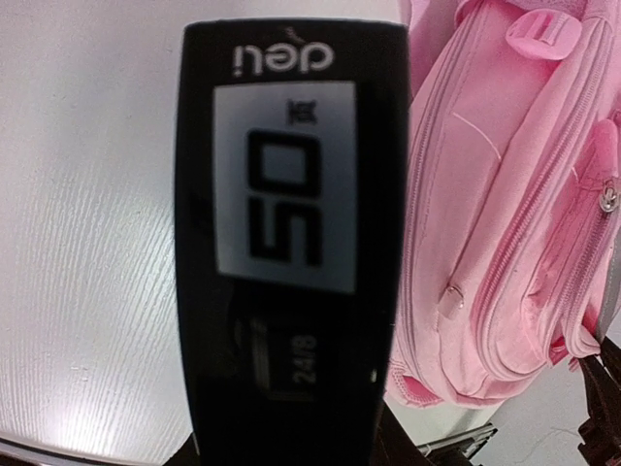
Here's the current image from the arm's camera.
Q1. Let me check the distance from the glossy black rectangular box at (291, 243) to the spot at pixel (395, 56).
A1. 3.5 cm

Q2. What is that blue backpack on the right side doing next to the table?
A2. The backpack on the right is pink, not blue.

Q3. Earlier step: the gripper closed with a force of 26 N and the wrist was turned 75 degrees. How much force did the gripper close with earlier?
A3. 26 N

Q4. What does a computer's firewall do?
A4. Filters network traffic to block unwanted connections

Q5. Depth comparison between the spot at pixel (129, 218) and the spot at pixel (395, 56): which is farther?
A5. the spot at pixel (129, 218)

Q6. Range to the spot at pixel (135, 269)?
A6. 17.7 cm

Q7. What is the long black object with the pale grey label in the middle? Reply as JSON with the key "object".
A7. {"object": "stapler"}

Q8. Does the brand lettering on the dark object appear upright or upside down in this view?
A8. Upside down

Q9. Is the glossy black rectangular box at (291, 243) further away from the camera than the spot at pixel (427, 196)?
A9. no

